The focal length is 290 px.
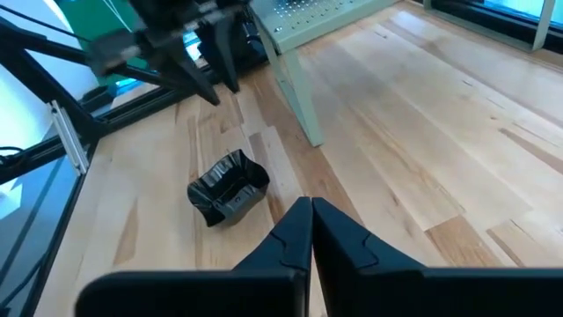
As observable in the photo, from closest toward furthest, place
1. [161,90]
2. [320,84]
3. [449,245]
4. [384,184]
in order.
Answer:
[449,245]
[384,184]
[320,84]
[161,90]

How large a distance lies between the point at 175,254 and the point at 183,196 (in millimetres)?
89

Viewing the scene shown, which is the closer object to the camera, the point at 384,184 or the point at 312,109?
the point at 384,184

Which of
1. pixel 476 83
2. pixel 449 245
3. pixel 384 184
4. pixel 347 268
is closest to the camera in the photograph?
pixel 347 268

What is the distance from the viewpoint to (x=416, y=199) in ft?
0.934

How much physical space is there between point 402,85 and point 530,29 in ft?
0.573

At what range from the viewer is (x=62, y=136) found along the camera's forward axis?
0.546 m

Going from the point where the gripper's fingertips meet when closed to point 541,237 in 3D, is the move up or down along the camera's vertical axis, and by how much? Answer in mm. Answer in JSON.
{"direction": "down", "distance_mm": 45}

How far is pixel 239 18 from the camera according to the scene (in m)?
0.558

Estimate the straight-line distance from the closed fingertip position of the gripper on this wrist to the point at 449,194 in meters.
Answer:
0.225

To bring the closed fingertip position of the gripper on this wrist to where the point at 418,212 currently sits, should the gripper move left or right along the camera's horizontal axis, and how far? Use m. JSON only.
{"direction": "right", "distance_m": 0.116}

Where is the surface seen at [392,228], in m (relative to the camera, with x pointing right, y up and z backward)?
(0.101, -0.067, -0.273)

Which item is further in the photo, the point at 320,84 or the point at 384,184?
the point at 320,84

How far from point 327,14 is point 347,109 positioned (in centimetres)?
15.6

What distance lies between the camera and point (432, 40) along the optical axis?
0.461m

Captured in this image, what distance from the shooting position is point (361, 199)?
30.6cm

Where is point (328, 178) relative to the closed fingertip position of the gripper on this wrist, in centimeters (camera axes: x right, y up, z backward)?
(3.8, -0.4, -23.0)

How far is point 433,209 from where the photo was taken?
0.894 ft

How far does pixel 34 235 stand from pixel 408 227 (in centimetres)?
55.4

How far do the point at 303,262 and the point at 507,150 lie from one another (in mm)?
319

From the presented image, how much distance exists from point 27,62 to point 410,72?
64.2cm

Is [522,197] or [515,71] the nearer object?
[522,197]

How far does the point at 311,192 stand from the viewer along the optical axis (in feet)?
1.093

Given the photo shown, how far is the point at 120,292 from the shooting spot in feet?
0.115

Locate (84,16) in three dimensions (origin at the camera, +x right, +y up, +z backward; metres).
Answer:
(-1.962, 1.374, -2.712)

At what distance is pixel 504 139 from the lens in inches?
11.70

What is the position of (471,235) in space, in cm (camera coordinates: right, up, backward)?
(16.0, -6.7, -24.5)
